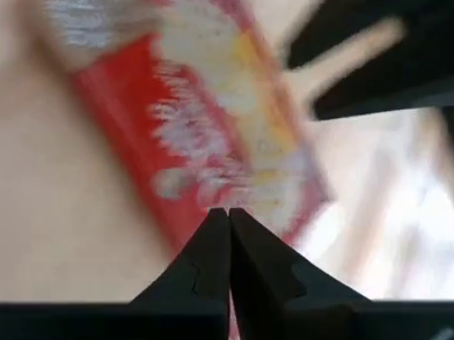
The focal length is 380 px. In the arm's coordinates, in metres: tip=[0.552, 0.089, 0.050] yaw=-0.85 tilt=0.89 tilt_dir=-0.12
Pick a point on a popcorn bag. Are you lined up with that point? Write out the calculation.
Popcorn bag: pixel (143, 21)
Going straight down, the gripper lands at: (132, 222)
Offset right in the image ≈ -0.007 m (measured parallel to the ground, though from here the point appears right of the landing spot)
Offset up in the image ≈ 0.077 m
Image right, in the arm's axes = (cos(yaw), sin(yaw)) = (cos(-0.85), sin(-0.85)) = (0.660, -0.751)
Image up, in the arm's axes = (-sin(yaw), cos(yaw)) = (0.751, 0.660)
Move = offset right · image right + offset up · image up = -0.007 · (0.660, -0.751) + 0.077 · (0.751, 0.660) = (0.053, 0.056) m
Target = tip + move = (0.552, 0.089) + (0.053, 0.056) = (0.605, 0.145) m
Distance to move = √(0.053² + 0.056²) = 0.077 m
Lined up (within 0.02 m)? 0.077 ≥ 0.02, so no
